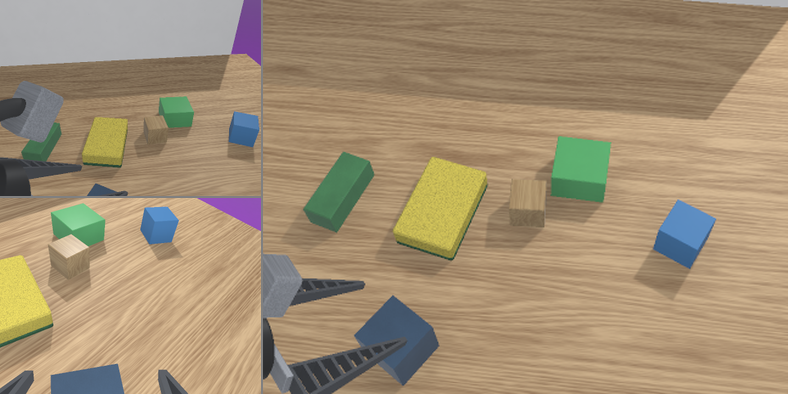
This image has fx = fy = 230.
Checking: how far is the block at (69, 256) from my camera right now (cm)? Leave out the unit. 30.9
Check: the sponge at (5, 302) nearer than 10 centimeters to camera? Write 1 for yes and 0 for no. 0
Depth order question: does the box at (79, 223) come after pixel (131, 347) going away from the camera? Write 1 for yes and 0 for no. 1
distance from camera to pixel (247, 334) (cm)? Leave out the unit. 31.9
